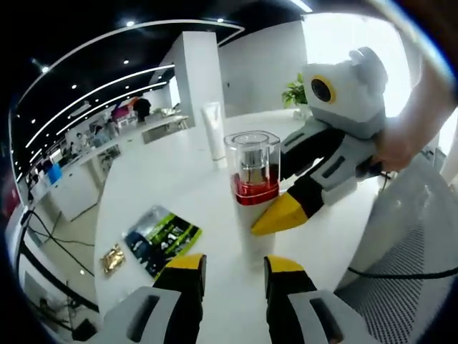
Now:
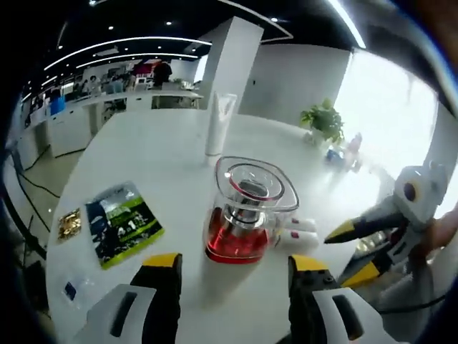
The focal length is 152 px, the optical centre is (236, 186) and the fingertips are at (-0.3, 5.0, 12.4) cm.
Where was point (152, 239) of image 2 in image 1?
[194, 240]
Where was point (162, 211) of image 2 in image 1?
[194, 216]
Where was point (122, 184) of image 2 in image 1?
[150, 209]
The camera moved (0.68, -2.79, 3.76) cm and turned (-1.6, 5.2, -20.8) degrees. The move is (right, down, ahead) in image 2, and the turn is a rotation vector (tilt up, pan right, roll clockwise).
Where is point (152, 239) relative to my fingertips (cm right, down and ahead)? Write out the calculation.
In image 1: (194, 240)
Lens distortion: too large to triangulate
Estimated depth: about 18.6 cm
Right of the camera: about -12.1 cm
Down from the camera: about 7.6 cm
Offset = (right, down, depth) - fingertips = (-12.1, 7.6, 18.6) - (-0.3, 5.0, 12.4) = (-11.8, 2.6, 6.2) cm
Is that point where the fingertips would close? no
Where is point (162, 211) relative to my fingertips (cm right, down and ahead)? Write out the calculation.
In image 1: (194, 216)
Lens distortion: too large to triangulate
Estimated depth: about 23.1 cm
Right of the camera: about -12.3 cm
Down from the camera: about 4.2 cm
Offset = (right, down, depth) - fingertips = (-12.3, 4.2, 23.1) - (-0.3, 5.0, 12.4) = (-12.0, -0.8, 10.7) cm
Is that point where the fingertips would close? no
